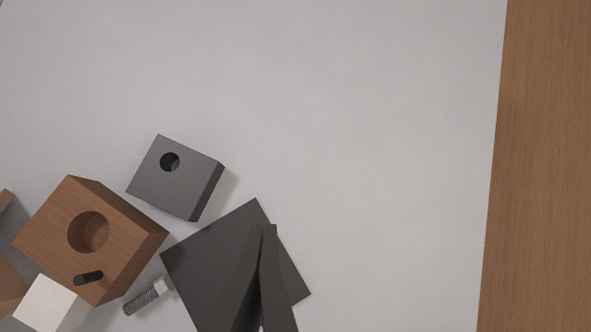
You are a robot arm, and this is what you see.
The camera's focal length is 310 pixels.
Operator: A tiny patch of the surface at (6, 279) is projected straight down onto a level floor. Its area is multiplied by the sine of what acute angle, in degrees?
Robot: Roughly 0°
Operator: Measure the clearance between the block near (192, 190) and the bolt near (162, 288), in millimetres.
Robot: Roughly 55 millimeters
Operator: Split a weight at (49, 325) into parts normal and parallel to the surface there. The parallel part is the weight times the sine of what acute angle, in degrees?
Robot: Roughly 0°
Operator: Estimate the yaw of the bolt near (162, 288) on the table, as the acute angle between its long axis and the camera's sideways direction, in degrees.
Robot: Roughly 33°
